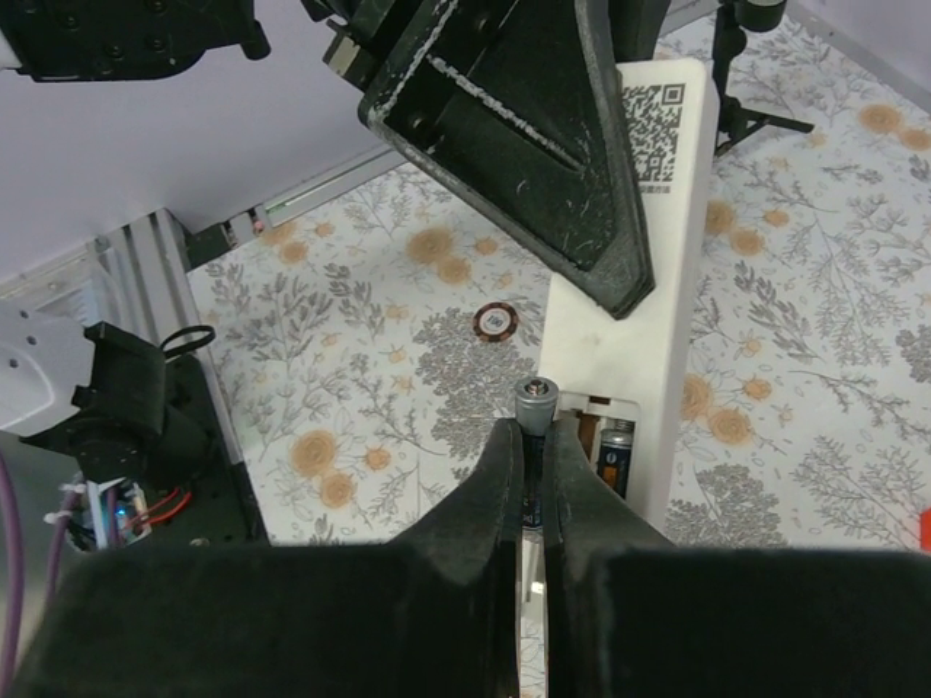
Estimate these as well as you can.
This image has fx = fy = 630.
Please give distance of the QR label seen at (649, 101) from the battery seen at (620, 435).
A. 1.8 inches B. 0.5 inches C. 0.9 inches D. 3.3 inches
D.
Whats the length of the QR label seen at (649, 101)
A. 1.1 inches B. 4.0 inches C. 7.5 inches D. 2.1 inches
A.
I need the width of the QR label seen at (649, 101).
0.5 inches
